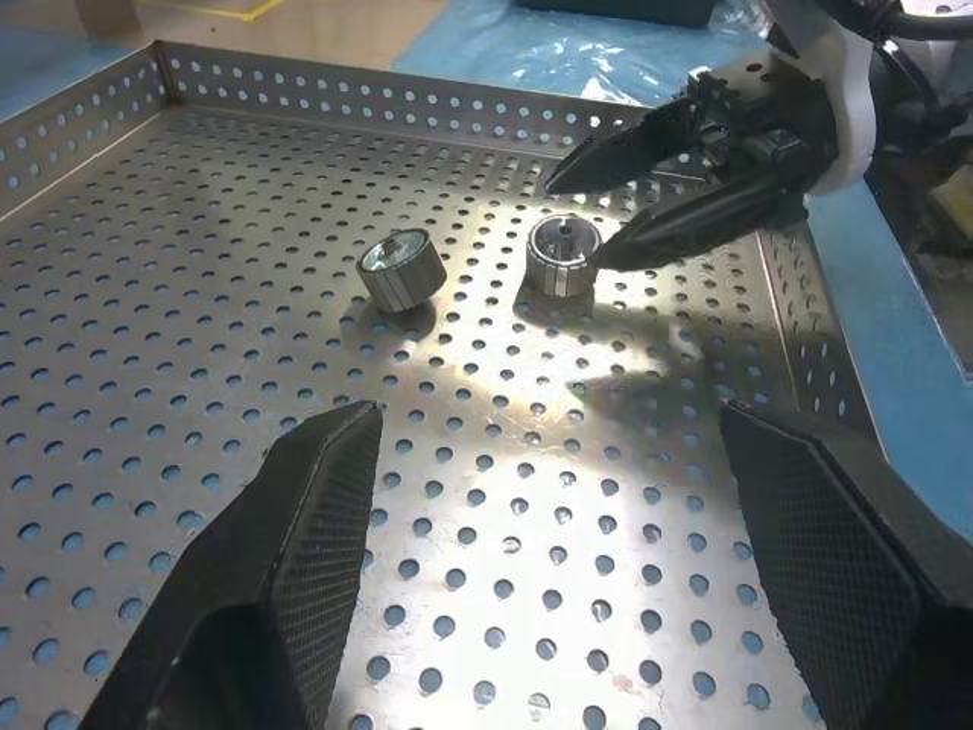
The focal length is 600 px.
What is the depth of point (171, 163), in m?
0.355
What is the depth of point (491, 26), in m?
0.566
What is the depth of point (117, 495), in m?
0.198
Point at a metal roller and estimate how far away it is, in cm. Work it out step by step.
Pixel: (400, 269)
Edge pixels: (369, 289), (437, 252)
Size in the image = √((437 − 369)² + (289 − 252)²) = 77 px
True size ≈ 3.3 cm
Distance from the camera = focal length × true size ÷ size in the image = 600 × 3.3 ÷ 77 = 25.7 cm
